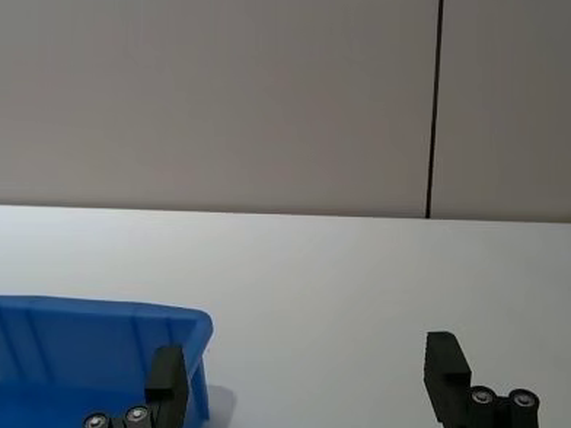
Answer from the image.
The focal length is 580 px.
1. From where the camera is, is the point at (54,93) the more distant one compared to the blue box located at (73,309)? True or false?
true
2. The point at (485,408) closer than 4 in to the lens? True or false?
false
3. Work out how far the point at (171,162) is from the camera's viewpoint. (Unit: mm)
~620 mm
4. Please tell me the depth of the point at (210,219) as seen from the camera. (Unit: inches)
~24.2 in
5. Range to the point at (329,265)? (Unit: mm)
~527 mm
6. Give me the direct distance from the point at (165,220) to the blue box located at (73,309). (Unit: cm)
~25.4 cm
